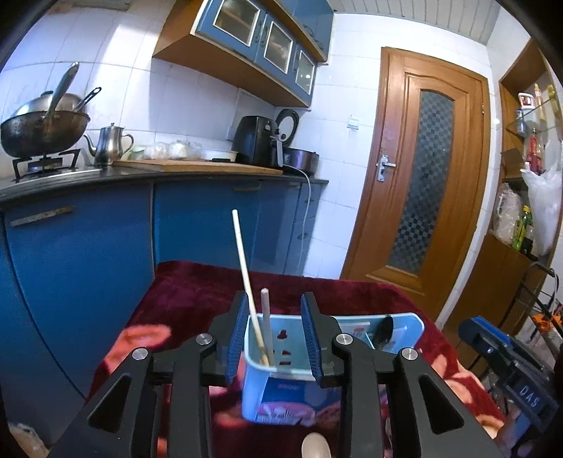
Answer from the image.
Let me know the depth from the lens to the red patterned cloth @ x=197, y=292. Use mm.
around 368 mm
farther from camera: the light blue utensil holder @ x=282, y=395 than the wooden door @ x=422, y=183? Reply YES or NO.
NO
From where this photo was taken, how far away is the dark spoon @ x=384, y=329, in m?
around 0.193 m
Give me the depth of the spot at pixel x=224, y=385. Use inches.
around 2.5 in
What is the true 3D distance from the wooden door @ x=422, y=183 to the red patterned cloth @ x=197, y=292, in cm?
around 142.3 cm
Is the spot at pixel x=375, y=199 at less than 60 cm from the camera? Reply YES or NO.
NO
